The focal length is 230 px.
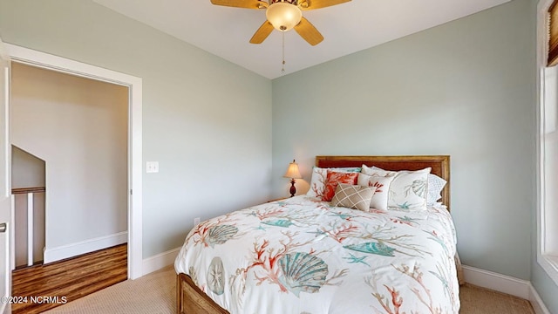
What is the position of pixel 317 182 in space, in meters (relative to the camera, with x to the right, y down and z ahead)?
(0.47, 0.31, 2.72)

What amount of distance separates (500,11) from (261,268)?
3.00m

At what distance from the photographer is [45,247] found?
269 centimetres

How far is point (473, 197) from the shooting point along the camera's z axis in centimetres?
220

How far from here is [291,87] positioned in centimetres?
370

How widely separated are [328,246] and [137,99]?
2.31 m

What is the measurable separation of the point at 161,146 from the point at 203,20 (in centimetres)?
141

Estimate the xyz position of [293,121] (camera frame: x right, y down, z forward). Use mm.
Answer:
(236, -579, 3688)

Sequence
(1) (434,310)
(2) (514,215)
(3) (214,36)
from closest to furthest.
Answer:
(1) (434,310) → (2) (514,215) → (3) (214,36)

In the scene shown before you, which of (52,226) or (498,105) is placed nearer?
(498,105)

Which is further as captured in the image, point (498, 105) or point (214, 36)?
point (214, 36)

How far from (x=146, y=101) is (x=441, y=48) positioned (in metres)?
3.18

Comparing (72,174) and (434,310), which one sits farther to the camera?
(72,174)

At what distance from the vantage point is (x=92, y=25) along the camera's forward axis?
6.69 feet

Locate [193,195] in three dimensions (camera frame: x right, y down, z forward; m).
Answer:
(-1.08, 0.49, 2.87)

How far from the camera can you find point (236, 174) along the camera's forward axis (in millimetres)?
3432

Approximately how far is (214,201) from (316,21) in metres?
2.50

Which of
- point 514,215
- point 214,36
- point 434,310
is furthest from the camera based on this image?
point 214,36

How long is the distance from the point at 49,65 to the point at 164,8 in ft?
3.50

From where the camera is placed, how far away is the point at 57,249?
8.97ft

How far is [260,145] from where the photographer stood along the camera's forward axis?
12.5 ft

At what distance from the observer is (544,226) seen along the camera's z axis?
5.59 feet

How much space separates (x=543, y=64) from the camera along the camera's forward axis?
5.63 ft
